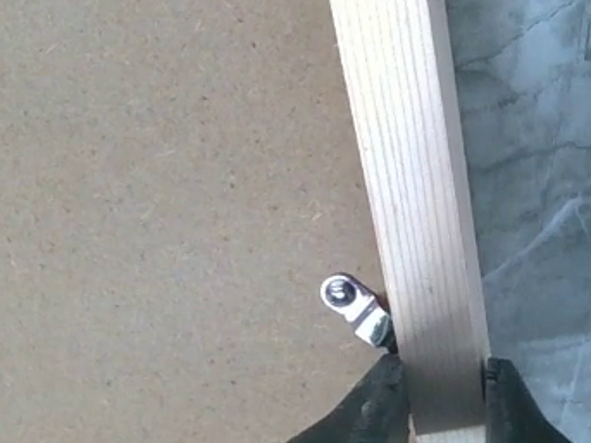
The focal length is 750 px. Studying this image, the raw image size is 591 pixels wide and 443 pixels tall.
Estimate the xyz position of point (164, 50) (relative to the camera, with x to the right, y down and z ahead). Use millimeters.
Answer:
(-23, -31, 151)

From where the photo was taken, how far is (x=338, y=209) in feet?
0.493

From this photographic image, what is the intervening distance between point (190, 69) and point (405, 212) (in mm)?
52

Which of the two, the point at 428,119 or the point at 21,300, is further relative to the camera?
the point at 21,300

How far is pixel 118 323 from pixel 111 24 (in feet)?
0.200

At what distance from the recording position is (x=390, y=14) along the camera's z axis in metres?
0.119

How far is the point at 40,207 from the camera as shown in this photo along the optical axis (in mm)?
172

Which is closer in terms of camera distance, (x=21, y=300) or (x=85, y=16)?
(x=85, y=16)

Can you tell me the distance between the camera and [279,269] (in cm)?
15.7

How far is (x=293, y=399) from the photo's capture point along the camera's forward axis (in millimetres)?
165

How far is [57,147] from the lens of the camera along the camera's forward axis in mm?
166

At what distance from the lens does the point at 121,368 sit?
173 millimetres

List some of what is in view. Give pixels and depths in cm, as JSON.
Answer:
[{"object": "small metal clip", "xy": [354, 304], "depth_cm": 15.2}]

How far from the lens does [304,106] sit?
0.147 meters

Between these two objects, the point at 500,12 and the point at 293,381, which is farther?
the point at 293,381

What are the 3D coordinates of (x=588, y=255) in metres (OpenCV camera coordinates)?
(0.059, 0.007, 0.143)

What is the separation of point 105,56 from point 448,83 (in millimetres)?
67

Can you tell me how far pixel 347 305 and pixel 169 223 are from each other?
4.1 centimetres
